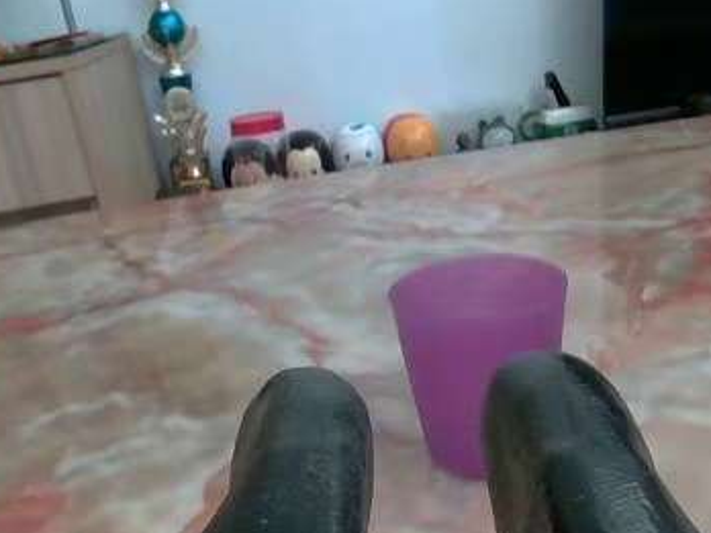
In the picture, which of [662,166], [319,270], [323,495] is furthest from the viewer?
[662,166]

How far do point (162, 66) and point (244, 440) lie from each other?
1594mm

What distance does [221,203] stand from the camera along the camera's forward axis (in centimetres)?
92.2

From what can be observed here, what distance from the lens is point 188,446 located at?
419mm

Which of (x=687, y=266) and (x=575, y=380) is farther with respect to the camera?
(x=687, y=266)

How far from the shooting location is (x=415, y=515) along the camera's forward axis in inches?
13.20

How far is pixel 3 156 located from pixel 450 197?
0.58m

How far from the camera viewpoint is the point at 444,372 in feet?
1.08

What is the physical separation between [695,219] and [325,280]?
0.979 feet

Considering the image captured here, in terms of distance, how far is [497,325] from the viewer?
31.6 centimetres

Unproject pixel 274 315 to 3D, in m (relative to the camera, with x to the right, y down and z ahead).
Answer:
(-0.056, 0.035, 0.579)

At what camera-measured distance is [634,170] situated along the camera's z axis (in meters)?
0.83

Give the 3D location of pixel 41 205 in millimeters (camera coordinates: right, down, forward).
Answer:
(-401, -77, 1074)

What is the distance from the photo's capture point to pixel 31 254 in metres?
0.83

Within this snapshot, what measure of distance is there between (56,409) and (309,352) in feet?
0.50

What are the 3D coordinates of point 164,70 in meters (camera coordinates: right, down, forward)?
(-0.357, -0.364, 1.594)

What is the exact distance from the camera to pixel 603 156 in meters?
0.90

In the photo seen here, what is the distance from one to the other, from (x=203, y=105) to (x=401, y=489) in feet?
4.58

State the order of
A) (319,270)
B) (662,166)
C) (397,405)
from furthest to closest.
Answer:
1. (662,166)
2. (319,270)
3. (397,405)

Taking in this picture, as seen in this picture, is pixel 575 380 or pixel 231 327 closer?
pixel 575 380

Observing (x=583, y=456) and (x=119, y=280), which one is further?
(x=119, y=280)

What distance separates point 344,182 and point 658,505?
0.87 metres

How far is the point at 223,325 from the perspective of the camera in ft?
1.88
